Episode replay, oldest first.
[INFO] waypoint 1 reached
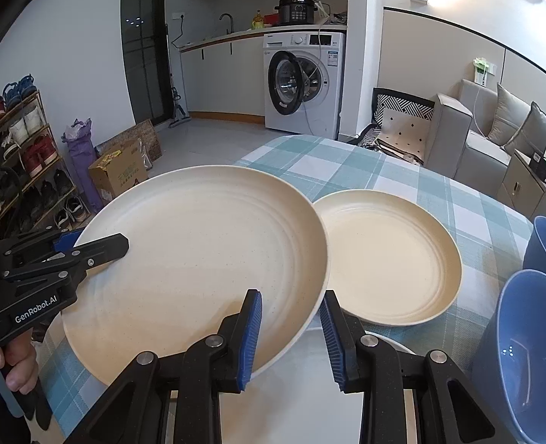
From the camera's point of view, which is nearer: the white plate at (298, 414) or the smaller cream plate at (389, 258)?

The white plate is in front.

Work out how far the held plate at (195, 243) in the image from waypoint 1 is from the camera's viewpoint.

Depth: 17.7 centimeters.

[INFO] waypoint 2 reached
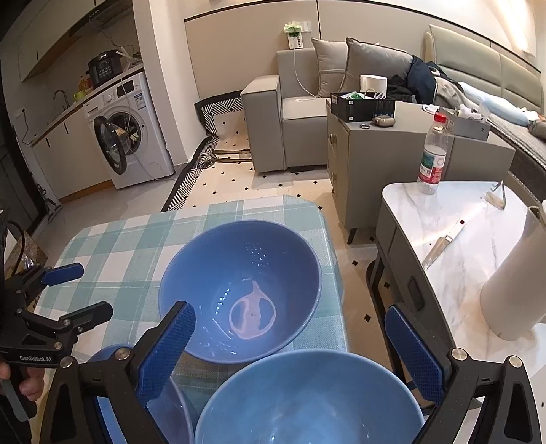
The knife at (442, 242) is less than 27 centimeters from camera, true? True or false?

False

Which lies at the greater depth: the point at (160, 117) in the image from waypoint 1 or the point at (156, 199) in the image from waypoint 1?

It's the point at (160, 117) in the image from waypoint 1.

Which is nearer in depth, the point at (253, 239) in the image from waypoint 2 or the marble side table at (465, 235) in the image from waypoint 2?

It looks like the point at (253, 239) in the image from waypoint 2 is nearer.

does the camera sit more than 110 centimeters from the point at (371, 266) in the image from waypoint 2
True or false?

False

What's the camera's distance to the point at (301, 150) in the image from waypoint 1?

Close to 47.3 centimeters.

